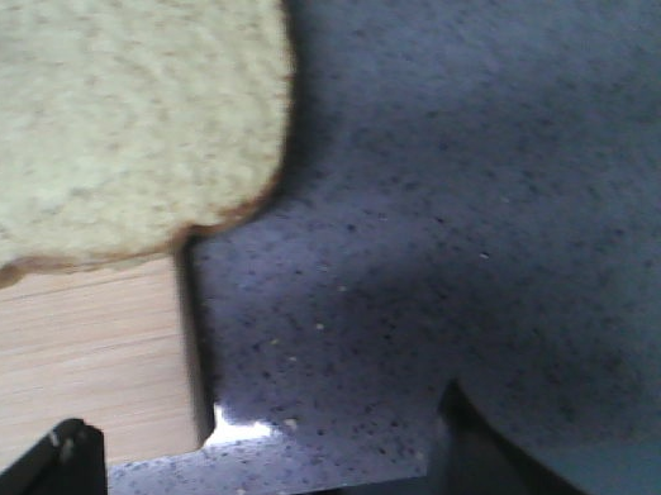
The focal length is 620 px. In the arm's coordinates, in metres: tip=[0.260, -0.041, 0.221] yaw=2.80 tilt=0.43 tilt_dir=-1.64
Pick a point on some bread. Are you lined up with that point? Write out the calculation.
Bread: pixel (60, 133)
Where the gripper would land: (302, 391)
Gap right in the image: about -0.078 m
Gap up in the image: about 0.090 m
Image right, in the arm's axes = (cos(yaw), sin(yaw)) = (cos(2.80), sin(2.80)) = (-0.942, 0.335)
Image up, in the arm's axes = (-sin(yaw), cos(yaw)) = (-0.335, -0.942)
Move = gap right * image right + gap up * image up = -0.078 * (-0.942, 0.335) + 0.090 * (-0.335, -0.942) = (0.043, -0.111) m
Goal = tip + move = (0.260, -0.041) + (0.043, -0.111) = (0.303, -0.152) m
Distance to move = sqrt(0.043^2 + (-0.111)^2) = 0.119 m
Lined up (within 0.02 m)? 0.119 >= 0.02, so no
